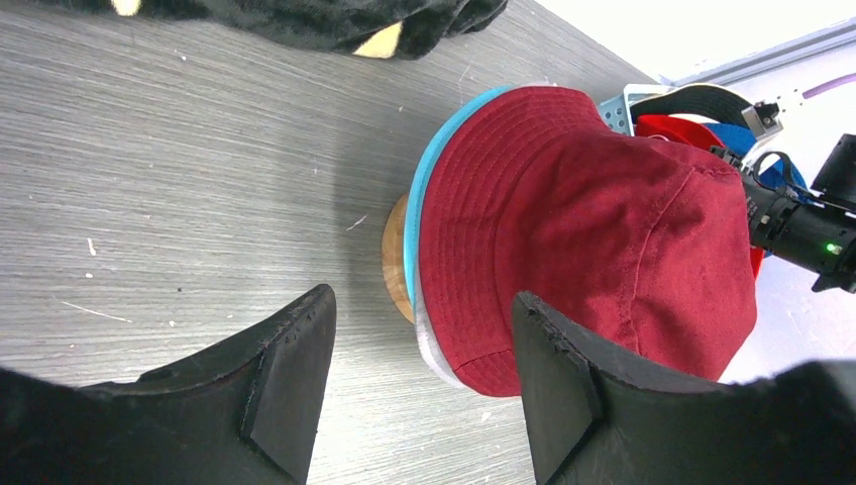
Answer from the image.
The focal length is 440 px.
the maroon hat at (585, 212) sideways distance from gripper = right 8.6 cm
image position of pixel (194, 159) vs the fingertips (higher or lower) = higher
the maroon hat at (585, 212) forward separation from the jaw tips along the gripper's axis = 7.8 cm
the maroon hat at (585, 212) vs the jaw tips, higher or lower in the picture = higher
